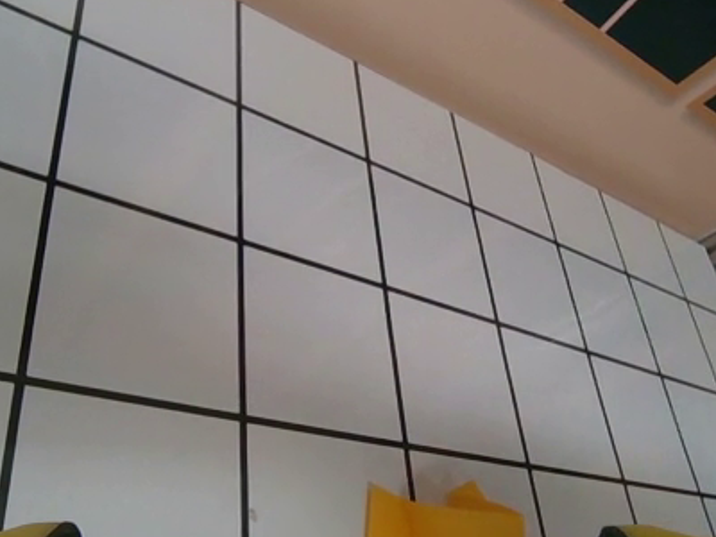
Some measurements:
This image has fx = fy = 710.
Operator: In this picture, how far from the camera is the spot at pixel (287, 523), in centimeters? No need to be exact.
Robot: ~31 cm
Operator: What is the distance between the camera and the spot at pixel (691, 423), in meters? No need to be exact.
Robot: ~0.59 m
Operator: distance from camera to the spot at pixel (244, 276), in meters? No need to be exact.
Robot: ~0.37 m
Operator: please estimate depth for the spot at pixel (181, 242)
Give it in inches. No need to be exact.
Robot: ~14 in
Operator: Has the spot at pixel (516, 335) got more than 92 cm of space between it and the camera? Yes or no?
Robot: no
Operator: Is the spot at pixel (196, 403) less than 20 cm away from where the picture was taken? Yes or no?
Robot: no
